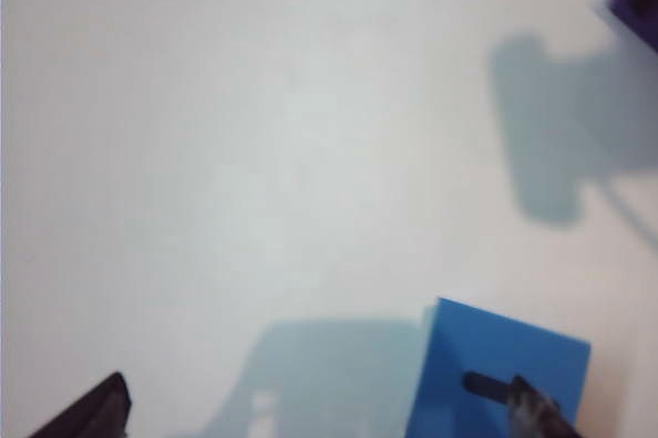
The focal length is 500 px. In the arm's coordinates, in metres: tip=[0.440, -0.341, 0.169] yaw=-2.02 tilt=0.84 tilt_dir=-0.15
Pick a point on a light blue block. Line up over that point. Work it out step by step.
Light blue block: at (499, 379)
Going straight down, the gripper lands at: (410, 371)
Offset right in the picture ≈ 0.028 m
Offset up in the picture ≈ -0.001 m
Picture right, in the arm's axes = (cos(yaw), sin(yaw)) = (cos(-2.02), sin(-2.02)) = (-0.434, -0.901)
Picture up, in the arm's axes = (-sin(yaw), cos(yaw)) = (0.901, -0.434)
Move = offset right × picture right + offset up × picture up = 0.028 × (-0.434, -0.901) + (-0.001) × (0.901, -0.434) = (-0.013, -0.025) m
Target = tip + move = (0.440, -0.341) + (-0.013, -0.025) = (0.427, -0.366) m
Length of the move = √((-0.013)² + (-0.025)²) = 0.028 m
Already lined up (within 0.02 m)? 0.028 ≥ 0.02, so no
